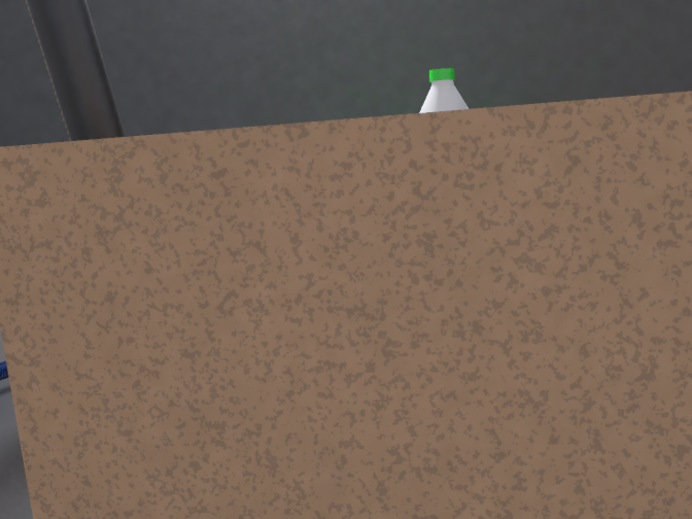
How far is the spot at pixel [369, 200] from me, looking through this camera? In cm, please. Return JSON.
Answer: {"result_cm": 35.4}
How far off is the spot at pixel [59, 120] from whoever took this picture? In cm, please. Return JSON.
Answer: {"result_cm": 126.9}
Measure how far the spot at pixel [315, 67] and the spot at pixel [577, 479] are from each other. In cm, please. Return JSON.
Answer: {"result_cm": 83.4}
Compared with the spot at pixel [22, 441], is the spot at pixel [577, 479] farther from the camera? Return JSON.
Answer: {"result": false}
